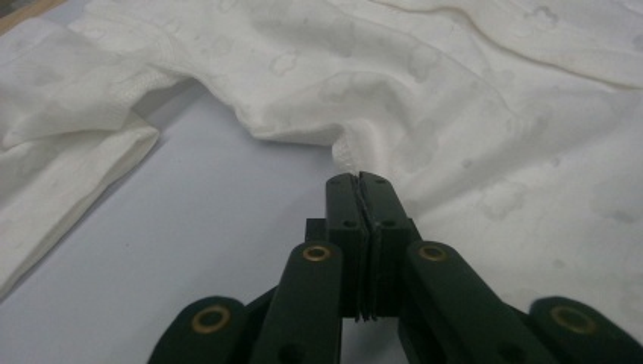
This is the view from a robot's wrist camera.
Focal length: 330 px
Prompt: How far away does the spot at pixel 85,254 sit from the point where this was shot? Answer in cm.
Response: I'd say 12.2cm.

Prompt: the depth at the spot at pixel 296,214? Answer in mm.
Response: Approximately 117mm.

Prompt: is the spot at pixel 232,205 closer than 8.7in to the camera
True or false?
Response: true

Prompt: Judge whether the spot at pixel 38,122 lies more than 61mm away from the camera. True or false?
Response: true

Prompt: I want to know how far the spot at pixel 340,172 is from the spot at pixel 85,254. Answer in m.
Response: It's about 0.100m.

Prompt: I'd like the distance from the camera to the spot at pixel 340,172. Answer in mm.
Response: That's 109mm.

